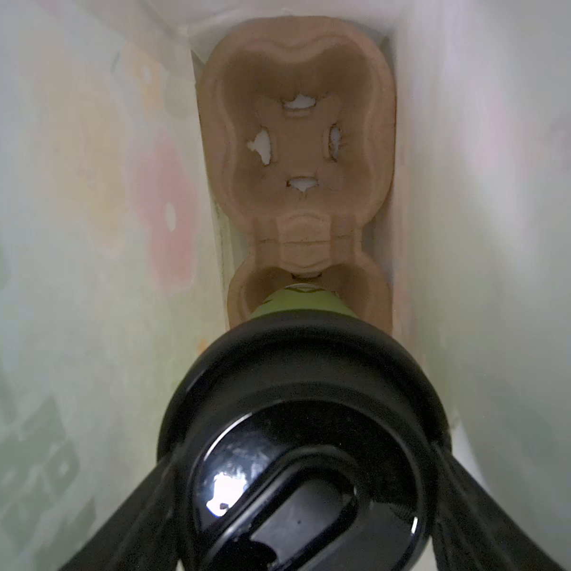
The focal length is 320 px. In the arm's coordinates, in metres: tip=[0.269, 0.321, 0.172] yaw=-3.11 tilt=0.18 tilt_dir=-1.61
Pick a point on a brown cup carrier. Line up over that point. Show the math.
Brown cup carrier: pixel (300, 189)
Spot straight below the gripper: (302, 465)
Error right in the image ≈ 0.001 m
Error up in the image ≈ 0.069 m
Image right, in the arm's axes = (cos(yaw), sin(yaw)) = (cos(-3.11), sin(-3.11)) = (-1.000, -0.032)
Image up, in the arm's axes = (-sin(yaw), cos(yaw)) = (0.032, -1.000)
Move = error right · image right + error up · image up = 0.001 · (-1.000, -0.032) + 0.069 · (0.032, -1.000) = (0.001, -0.069) m
Target = tip + move = (0.269, 0.321) + (0.001, -0.069) = (0.270, 0.252) m
Length of the move = √(0.001² + (-0.069)²) = 0.069 m
Lined up already (within 0.02 m)? 0.069 ≥ 0.02, so no
